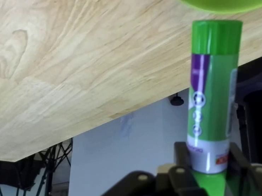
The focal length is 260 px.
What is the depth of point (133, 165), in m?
1.686
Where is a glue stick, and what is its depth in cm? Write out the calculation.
Location: (213, 103)
Edge pixels: (188, 109), (233, 114)
Size in pixels = √((233 - 188)² + (114 - 109)²) = 45 px
Real size ≈ 2.4 cm
Depth = focal length × real size / size in pixels = 260 × 2.4 / 45 = 13.9 cm
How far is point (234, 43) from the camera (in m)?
0.128
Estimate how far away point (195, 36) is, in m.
0.131
